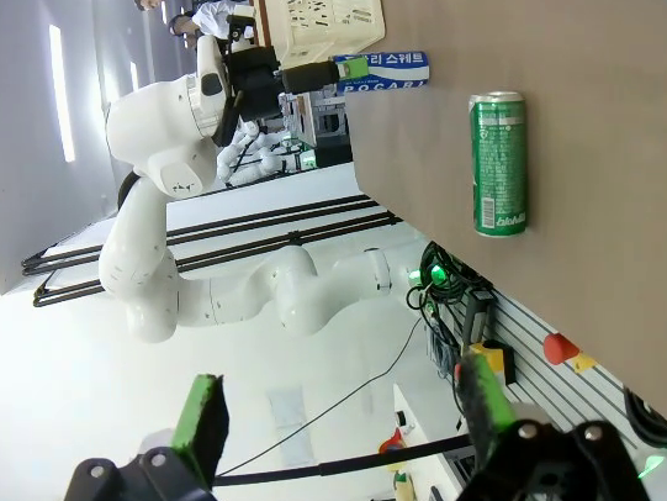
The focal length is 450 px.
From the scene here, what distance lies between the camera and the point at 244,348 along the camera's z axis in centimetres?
209.4

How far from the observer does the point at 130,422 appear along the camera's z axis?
2040mm

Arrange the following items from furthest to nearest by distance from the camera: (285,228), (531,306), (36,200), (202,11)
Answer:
(202,11) → (36,200) → (285,228) → (531,306)

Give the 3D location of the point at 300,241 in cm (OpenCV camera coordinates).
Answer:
(-12.7, -3.5, 168.7)

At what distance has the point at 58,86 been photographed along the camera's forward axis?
2.667 meters

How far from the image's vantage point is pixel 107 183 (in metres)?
3.502

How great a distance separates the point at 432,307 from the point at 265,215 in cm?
90.4

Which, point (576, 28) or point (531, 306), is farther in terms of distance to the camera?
point (531, 306)

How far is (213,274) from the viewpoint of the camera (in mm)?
1800

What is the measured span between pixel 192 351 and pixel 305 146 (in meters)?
1.830

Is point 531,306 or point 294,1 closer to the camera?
point 531,306

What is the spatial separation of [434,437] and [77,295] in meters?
1.498

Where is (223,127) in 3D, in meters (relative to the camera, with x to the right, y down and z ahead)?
(-0.137, -0.152, 0.527)

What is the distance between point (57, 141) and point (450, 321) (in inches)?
114.38

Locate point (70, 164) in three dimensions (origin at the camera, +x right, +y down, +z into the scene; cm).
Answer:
(-192.0, -62.2, 281.6)

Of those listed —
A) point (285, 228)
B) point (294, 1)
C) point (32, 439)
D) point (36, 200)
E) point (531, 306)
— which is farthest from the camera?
point (36, 200)

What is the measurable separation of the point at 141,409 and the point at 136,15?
15.369 feet

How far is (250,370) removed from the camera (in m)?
2.135

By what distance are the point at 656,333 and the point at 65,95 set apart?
360.6 centimetres

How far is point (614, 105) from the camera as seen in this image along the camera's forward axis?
0.873ft

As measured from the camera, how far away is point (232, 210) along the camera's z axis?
1.874 meters

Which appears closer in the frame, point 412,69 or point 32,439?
point 412,69

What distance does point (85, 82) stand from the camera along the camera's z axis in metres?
3.153
